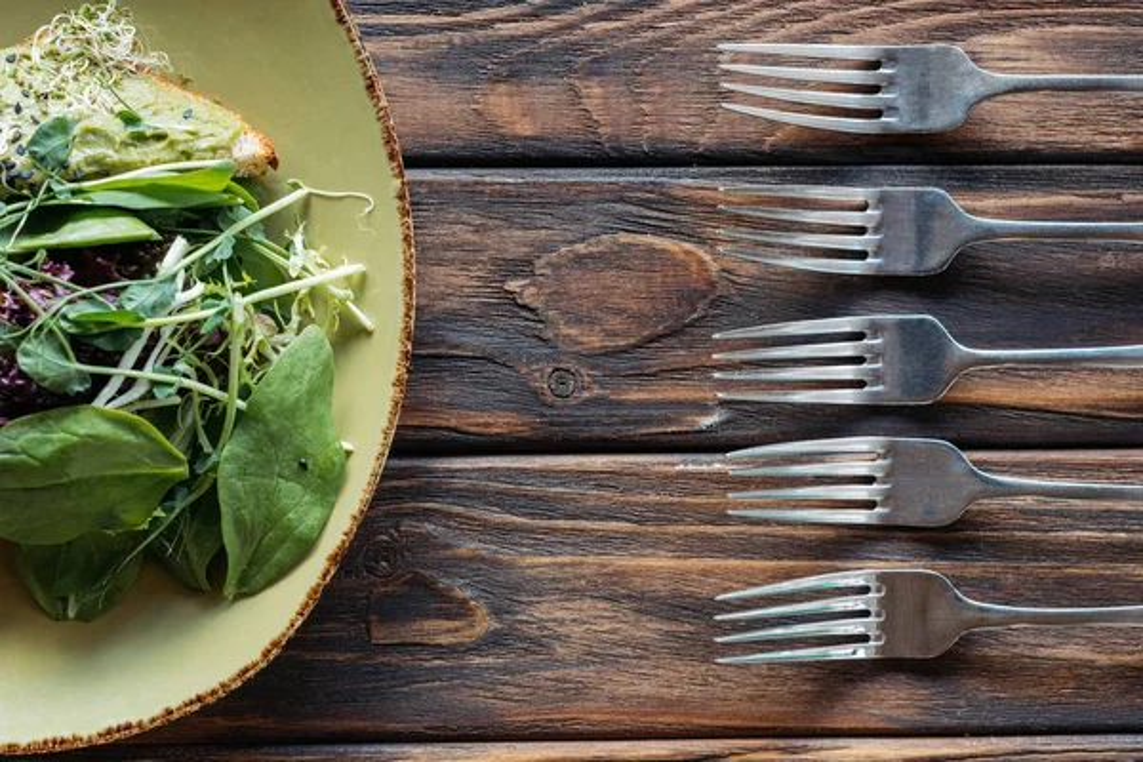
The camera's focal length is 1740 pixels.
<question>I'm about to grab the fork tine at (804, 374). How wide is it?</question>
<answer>Approximately 0.4 cm</answer>
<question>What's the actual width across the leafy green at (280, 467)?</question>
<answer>Approximately 3.2 cm</answer>
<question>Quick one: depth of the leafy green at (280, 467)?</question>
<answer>Approximately 46.6 cm</answer>
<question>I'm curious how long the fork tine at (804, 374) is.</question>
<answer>Approximately 4.8 cm</answer>
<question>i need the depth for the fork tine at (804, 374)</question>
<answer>Approximately 49.8 cm</answer>
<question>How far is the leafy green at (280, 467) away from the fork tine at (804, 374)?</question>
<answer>Approximately 15.0 cm</answer>
